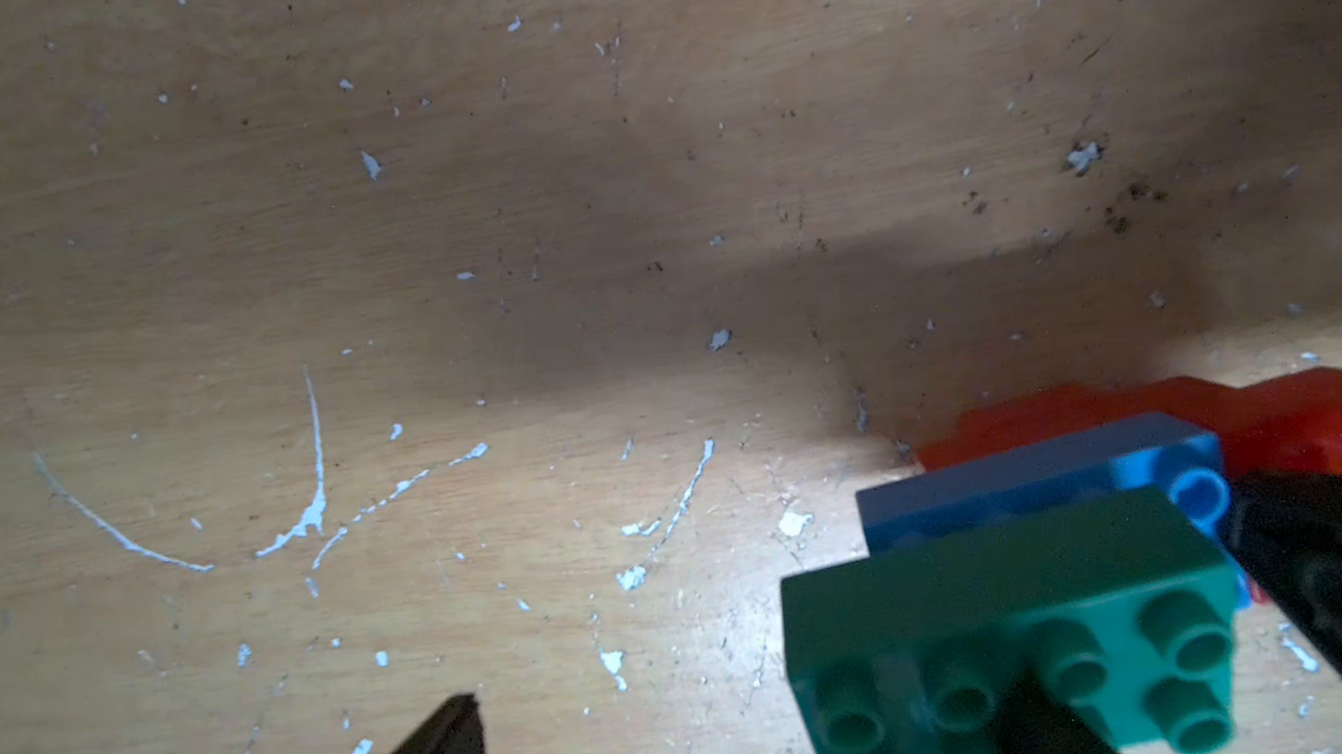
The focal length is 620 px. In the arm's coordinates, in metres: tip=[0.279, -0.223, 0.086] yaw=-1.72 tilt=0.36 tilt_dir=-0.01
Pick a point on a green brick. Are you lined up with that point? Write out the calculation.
Green brick: pixel (1087, 592)
Where the gripper would land: (745, 527)
Gap right in the image ≈ 0.046 m
Gap up in the image ≈ 0.025 m (as if seen from straight overhead; perspective puts the point's pixel below the landing spot)
Image right, in the arm's axes = (cos(yaw), sin(yaw)) = (cos(-1.72), sin(-1.72)) = (-0.149, -0.989)
Image up, in the arm's axes = (-sin(yaw), cos(yaw)) = (0.989, -0.149)
Move = gap right × image right + gap up × image up = 0.046 × (-0.149, -0.989) + 0.025 × (0.989, -0.149) = (0.018, -0.049) m
New position = tip + move = (0.279, -0.223) + (0.018, -0.049) = (0.297, -0.272) m
Length of the move = √(0.018² + (-0.049)²) = 0.052 m
Lined up (within 0.02 m)? 0.052 ≥ 0.02, so no
